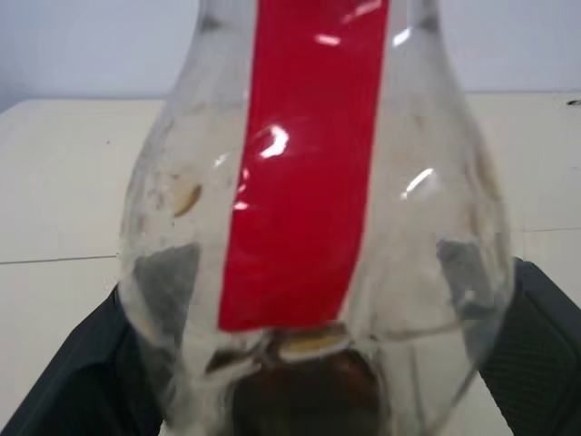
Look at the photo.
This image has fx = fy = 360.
Need depth of pixel (512, 420) from the camera. I need it in meters. Round it.
=> Roughly 0.07 metres.
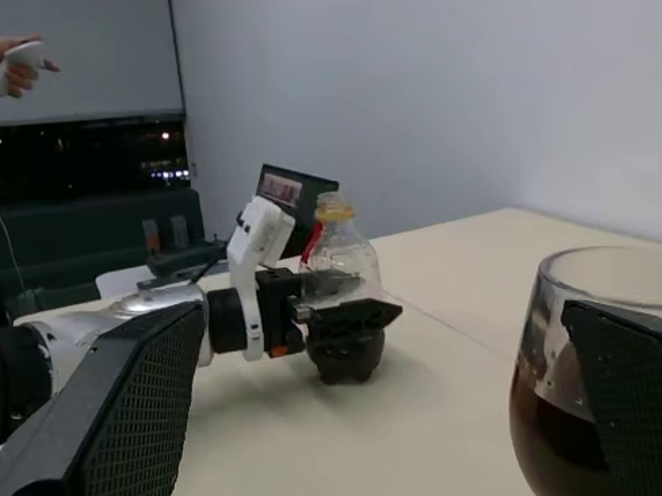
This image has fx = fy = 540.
Need depth of pixel (627, 388) from the camera. I need it in meters. Round it.
=> Roughly 0.08 metres.
